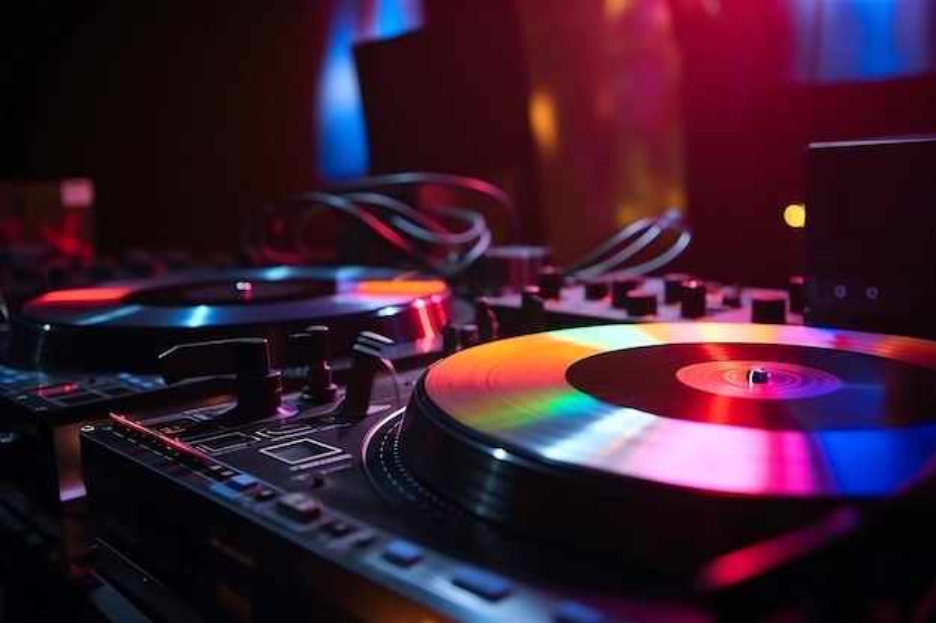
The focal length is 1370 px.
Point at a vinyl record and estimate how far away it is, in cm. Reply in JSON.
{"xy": [223, 314], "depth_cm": 92.6}
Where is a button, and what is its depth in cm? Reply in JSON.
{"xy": [483, 584], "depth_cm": 53.4}
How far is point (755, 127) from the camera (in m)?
1.183
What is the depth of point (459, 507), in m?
0.611
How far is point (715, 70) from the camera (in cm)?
122.6
